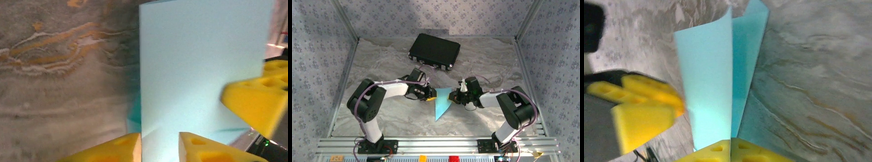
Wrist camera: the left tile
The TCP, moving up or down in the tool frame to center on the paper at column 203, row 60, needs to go 2.7 cm up.
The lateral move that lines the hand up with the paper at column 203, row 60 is 2.7 cm to the right.
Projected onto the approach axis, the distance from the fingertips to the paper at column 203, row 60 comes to 3.9 cm.
